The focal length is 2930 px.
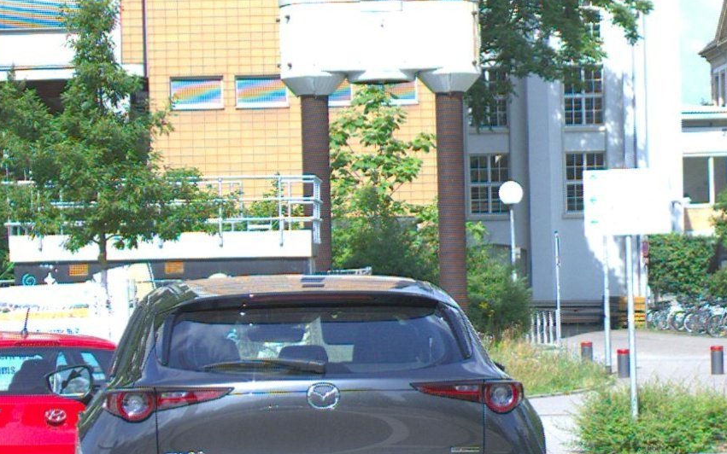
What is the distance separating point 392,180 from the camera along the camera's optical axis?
6180 cm

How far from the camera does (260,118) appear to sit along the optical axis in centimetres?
7337

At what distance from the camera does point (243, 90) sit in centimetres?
7350

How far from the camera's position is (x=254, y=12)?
73.5m

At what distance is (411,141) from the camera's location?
62155 mm

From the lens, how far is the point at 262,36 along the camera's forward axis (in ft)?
241

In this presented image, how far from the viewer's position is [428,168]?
60.5m

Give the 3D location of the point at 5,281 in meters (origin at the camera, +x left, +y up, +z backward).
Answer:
(6.52, -0.98, -53.29)

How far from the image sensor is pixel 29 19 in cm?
7349

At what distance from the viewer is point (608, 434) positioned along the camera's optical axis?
34.2 m

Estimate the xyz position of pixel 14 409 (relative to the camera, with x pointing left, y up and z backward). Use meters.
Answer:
(2.20, -1.14, -18.43)

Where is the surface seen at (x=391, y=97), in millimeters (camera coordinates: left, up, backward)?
(-593, 2686, -61223)
